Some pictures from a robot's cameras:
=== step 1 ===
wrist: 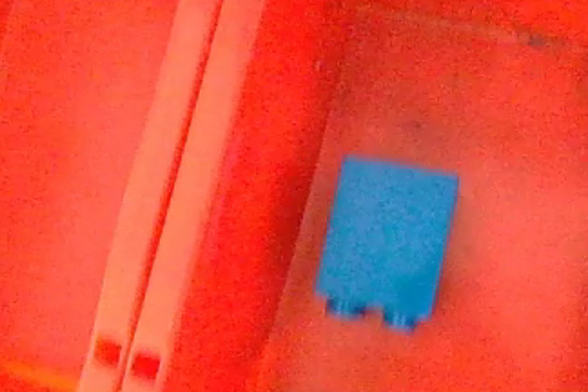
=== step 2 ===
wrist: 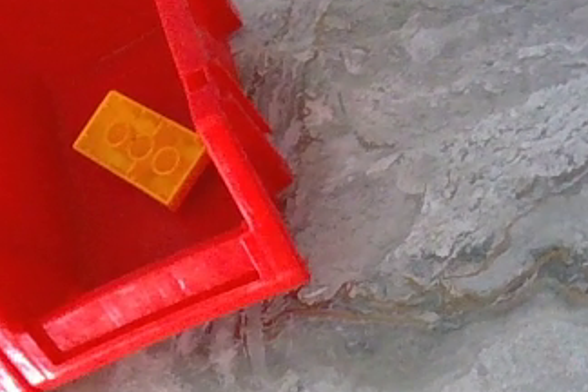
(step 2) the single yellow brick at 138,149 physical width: 3.2cm.
